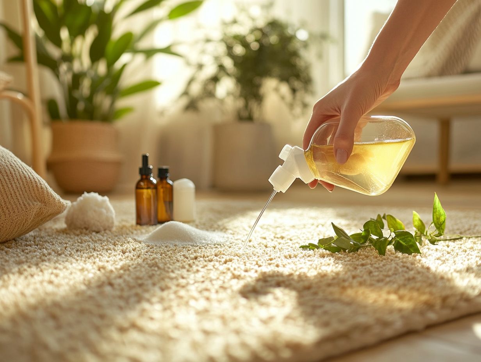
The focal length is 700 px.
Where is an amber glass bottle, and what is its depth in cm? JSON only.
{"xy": [146, 195], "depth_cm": 123.3}
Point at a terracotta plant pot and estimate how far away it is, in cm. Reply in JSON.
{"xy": [84, 155], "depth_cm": 213.6}
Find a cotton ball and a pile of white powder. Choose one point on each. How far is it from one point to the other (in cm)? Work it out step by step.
Cotton ball: at (91, 213), depth ≈ 115.2 cm
Pile of white powder: at (182, 235), depth ≈ 104.8 cm
Difference across the image ≈ 16.3 cm
Depth difference = 115.2 − 104.8 = 10.4 cm
Distance = √(difference across the image² + depth difference²) = √(16.3² + 10.4²) = 19.3 cm
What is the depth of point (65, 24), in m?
2.084
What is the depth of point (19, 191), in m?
1.014
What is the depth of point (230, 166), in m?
2.214
